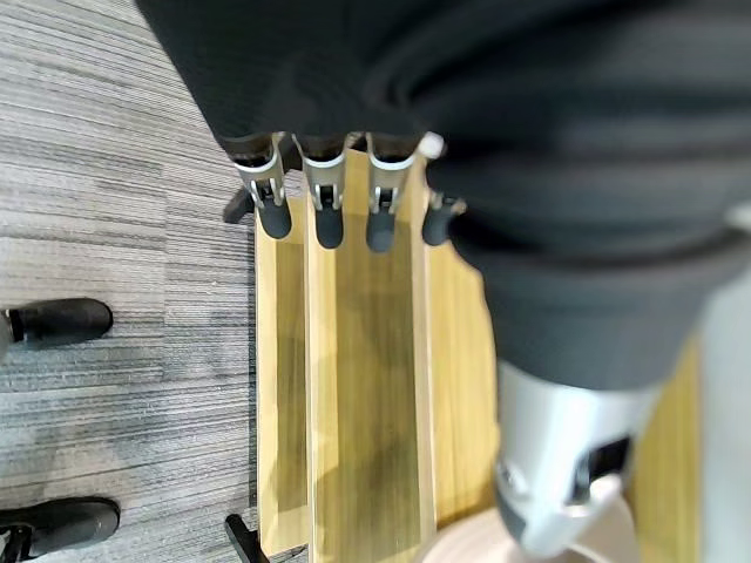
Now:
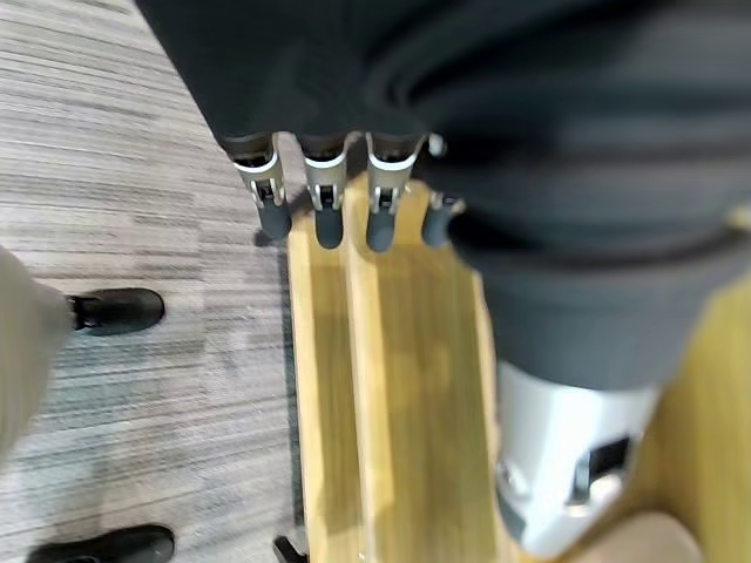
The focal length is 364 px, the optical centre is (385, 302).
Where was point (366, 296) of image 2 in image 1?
[319, 257]
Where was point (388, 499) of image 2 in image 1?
[333, 463]
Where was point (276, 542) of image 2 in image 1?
[228, 520]
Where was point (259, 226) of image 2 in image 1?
[226, 199]
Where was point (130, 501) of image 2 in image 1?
[74, 470]
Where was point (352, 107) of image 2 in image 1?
on the gripper
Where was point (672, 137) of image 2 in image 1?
on the gripper
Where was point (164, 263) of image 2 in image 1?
[123, 228]
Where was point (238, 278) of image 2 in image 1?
[201, 249]
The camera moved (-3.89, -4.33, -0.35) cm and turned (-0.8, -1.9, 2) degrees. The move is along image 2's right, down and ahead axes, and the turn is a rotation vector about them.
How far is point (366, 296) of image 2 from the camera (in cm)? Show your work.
Match in image 1: (319, 257)
Lens distortion: small
Corrected for the turn = (319, 257) rotated by (0.8, 1.9, -2) degrees = (330, 254)
Shift in y = 254 - 296 = -42 px
Pixels from centre = 254 - 302 = -48 px
Depth = (focal length * move down - pixels from centre * move ahead) / shift = (364 * (-4.33) - (-48) * (-0.35)) / (-42) = (-1576.12 - 16.8) / (-42) = -1592.92 / (-42) = 37.9 cm
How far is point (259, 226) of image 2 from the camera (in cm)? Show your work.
Match in image 1: (226, 199)
Lens distortion: small
Corrected for the turn = (226, 199) rotated by (0.8, 1.9, -2) degrees = (236, 200)
Shift in y = 200 - 226 = -26 px
Pixels from centre = 200 - 302 = -102 px
Depth = (focal length * move down - pixels from centre * move ahead) / shift = (364 * (-4.33) - (-102) * (-0.35)) / (-26) = (-1576.12 - 35.7) / (-26) = -1611.82 / (-26) = 62.0 cm
